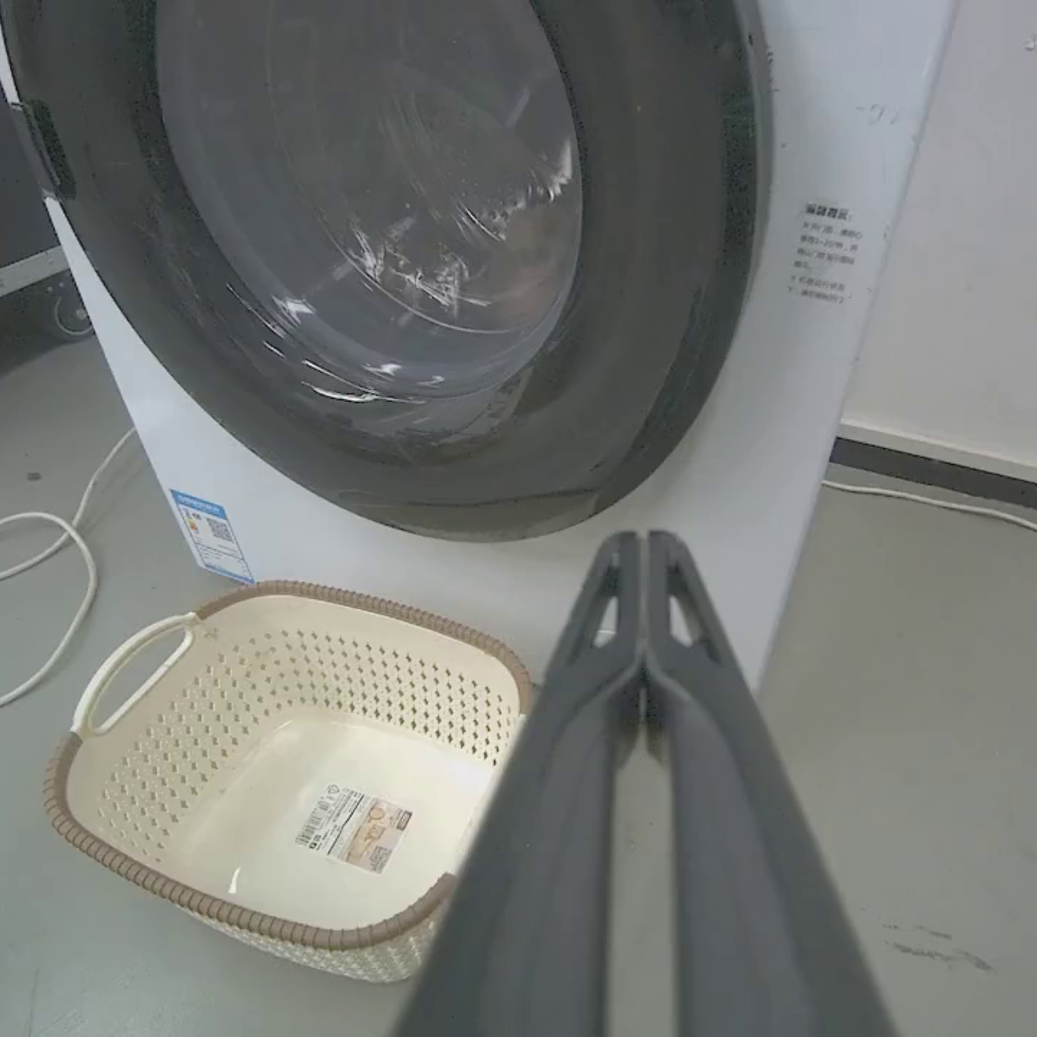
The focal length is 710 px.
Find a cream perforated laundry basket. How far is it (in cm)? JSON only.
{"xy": [274, 789], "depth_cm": 60.2}
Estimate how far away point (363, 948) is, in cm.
39.1
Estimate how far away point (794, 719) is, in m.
0.697
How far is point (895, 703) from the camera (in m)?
0.716
